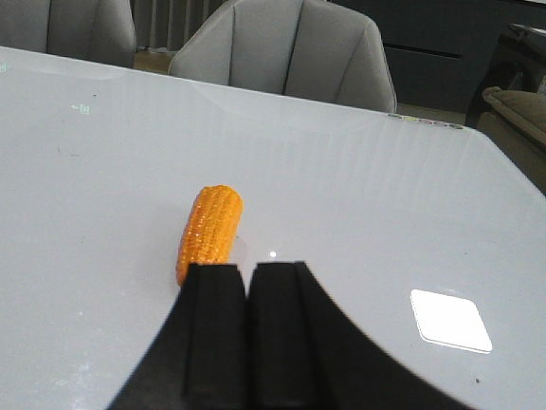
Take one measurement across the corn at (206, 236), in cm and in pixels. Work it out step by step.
Physical size ≈ 4.4 cm
Opposite edges: (184, 229), (233, 245)
Size in pixels = √((233 − 184)² + (245 − 229)²) = 52 px
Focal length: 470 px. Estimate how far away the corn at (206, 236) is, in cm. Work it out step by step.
Depth = focal length × physical size ÷ size in pixels = 470 × 4.4 ÷ 52 = 39.8 cm
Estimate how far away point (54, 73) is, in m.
0.81
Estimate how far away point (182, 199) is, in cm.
49.7
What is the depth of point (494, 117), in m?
1.58
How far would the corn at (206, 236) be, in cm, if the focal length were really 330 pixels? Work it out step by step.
Depth = focal length × physical size ÷ size in pixels = 330 × 4.4 ÷ 52 = 27.9 cm
